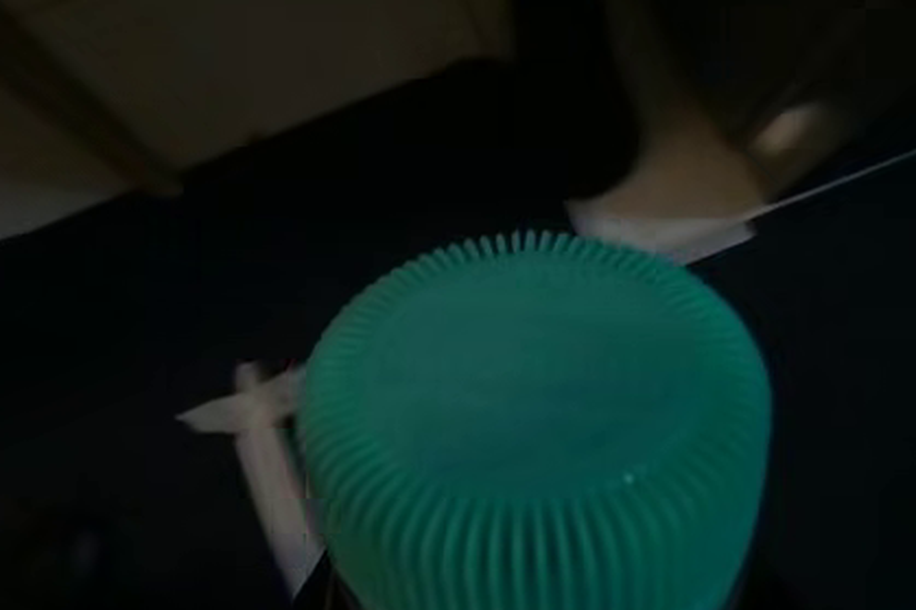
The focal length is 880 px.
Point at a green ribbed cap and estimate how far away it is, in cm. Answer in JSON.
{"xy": [536, 412], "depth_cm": 6.6}
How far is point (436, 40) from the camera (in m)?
0.655
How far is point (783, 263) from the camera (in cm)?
62.0
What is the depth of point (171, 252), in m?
0.640
